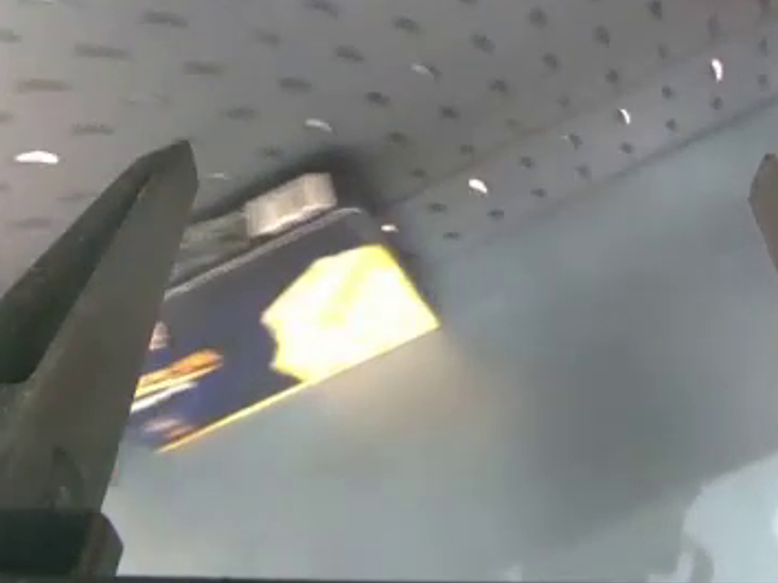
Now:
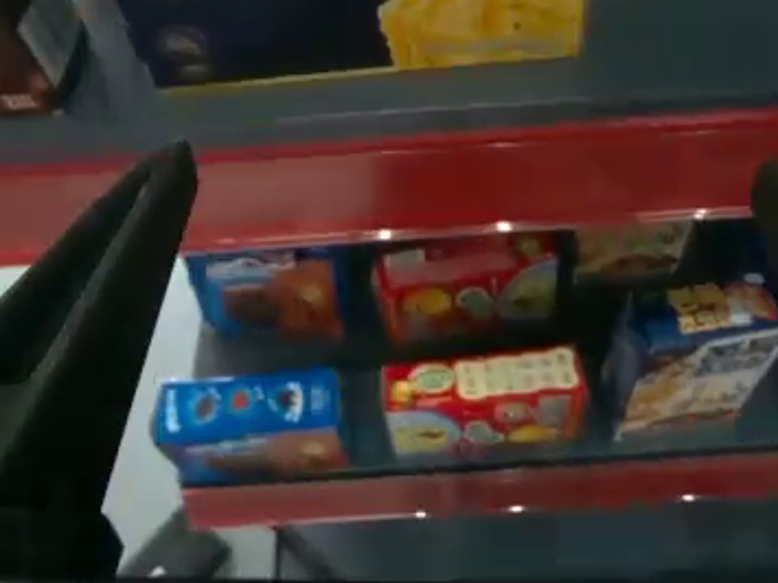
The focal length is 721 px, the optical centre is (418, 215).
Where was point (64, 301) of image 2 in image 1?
on the gripper
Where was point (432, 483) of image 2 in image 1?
out of view
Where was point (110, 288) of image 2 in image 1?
on the gripper
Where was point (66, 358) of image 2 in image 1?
on the gripper
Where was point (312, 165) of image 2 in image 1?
out of view
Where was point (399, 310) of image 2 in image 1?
out of view
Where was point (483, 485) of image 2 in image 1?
out of view
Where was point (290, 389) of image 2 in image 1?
out of view
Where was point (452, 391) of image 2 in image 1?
out of view
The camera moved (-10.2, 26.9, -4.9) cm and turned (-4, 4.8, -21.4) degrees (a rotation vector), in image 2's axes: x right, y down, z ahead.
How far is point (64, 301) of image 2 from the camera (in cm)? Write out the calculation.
In image 1: it moves with the camera, so can't triangulate
Estimated depth ≈ 9.1 cm
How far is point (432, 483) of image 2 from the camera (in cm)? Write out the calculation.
In image 1: out of view, so can't triangulate
Estimated depth ≈ 50.4 cm
